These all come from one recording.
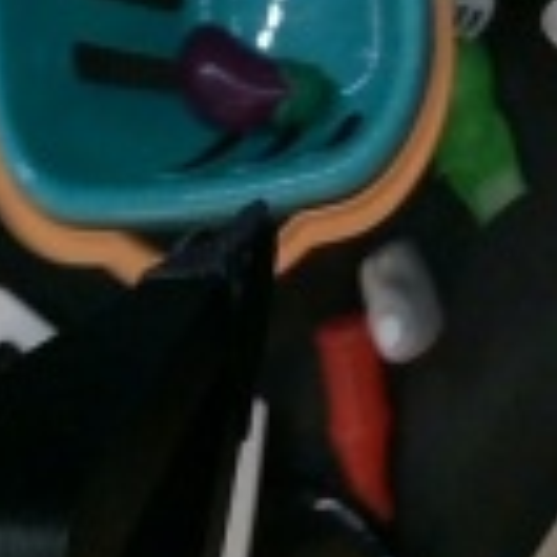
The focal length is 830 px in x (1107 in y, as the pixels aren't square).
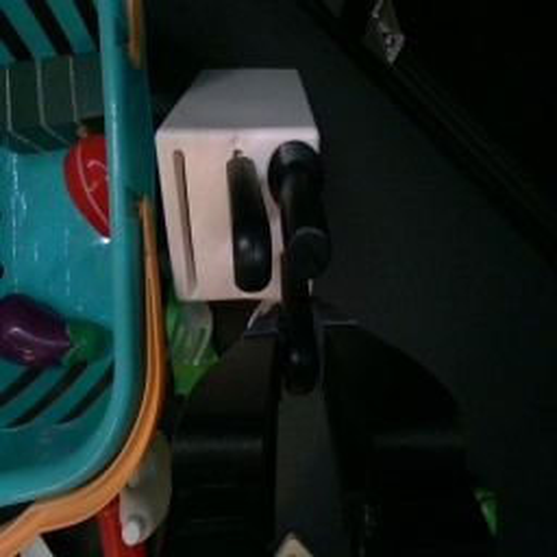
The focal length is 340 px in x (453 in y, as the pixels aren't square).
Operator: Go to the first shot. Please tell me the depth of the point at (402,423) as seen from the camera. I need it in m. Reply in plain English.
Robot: The camera sees the point at (402,423) at a depth of 0.426 meters.
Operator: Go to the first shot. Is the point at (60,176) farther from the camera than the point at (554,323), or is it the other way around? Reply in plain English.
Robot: Of the point at (60,176) and the point at (554,323), the more remote from the camera is the point at (554,323).
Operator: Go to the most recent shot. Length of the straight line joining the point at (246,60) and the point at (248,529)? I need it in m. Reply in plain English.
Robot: As the crow flies, the point at (246,60) to the point at (248,529) is 0.295 meters.
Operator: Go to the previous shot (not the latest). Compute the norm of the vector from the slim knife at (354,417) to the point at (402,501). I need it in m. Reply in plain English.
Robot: Taking depth into account, the slim knife at (354,417) and the point at (402,501) are 0.055 meters apart.
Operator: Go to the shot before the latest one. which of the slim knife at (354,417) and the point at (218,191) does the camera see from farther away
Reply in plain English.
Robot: Checking the slim knife at (354,417) against the point at (218,191), the farther from the camera turns out to be the slim knife at (354,417).
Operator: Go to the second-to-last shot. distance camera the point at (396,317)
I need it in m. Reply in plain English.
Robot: The camera sees the point at (396,317) at a depth of 0.353 meters.
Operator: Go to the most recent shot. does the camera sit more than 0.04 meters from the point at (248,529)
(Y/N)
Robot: Y.
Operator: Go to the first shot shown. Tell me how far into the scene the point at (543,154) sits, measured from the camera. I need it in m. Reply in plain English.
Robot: The point at (543,154) lies at roughly 0.398 meters from the camera.
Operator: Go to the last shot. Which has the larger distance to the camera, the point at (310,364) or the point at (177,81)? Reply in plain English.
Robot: From the camera's viewpoint, the farther of the point at (310,364) and the point at (177,81) is the point at (177,81).
